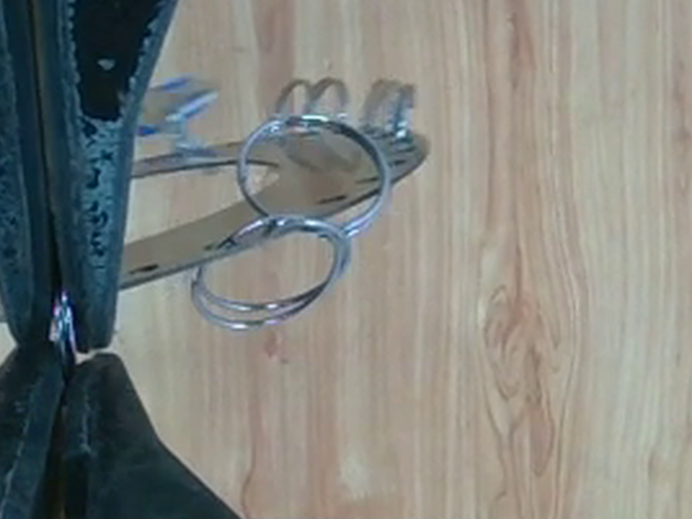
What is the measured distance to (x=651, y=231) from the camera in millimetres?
490

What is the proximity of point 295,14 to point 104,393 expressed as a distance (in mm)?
309

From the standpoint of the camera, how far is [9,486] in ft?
0.298

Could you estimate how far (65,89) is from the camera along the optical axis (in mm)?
100

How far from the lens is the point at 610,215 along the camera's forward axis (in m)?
0.481

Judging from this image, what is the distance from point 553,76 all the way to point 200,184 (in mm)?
151

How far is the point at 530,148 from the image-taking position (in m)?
0.461

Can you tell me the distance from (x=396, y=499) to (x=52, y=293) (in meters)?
0.354

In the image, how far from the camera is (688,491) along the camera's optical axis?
1.705 ft

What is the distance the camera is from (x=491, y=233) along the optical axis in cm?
46.0

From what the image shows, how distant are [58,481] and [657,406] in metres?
0.434

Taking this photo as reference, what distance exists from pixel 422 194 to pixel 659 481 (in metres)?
0.172

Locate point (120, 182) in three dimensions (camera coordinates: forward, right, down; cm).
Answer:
(11.1, -2.3, -0.8)

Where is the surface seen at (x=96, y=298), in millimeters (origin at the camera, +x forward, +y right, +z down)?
(124, -29, 4)

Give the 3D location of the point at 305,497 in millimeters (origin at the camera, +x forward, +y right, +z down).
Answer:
(444, -18, 93)

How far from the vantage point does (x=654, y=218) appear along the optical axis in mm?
490

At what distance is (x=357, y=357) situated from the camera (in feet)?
1.456
